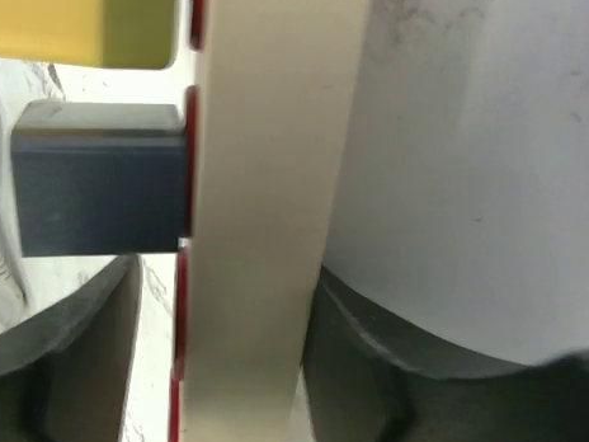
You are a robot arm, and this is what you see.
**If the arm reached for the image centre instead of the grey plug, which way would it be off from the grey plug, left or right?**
right

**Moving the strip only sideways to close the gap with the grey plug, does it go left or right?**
left

